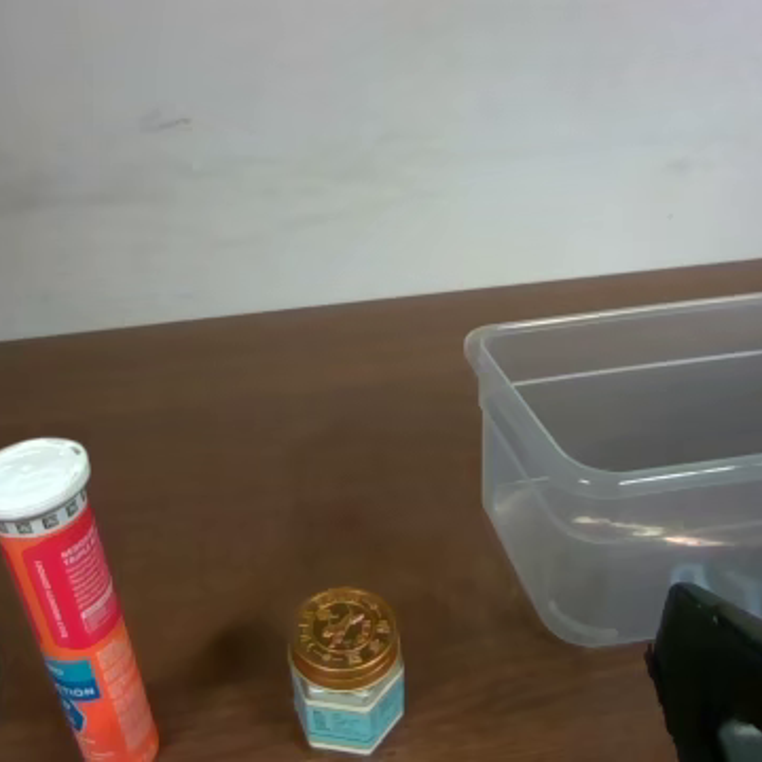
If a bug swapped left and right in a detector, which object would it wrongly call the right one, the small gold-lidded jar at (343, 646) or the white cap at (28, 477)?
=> the white cap
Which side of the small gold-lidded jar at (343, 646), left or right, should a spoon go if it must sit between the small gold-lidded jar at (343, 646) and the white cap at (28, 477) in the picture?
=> left
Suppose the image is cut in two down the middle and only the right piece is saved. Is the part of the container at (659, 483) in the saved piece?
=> yes
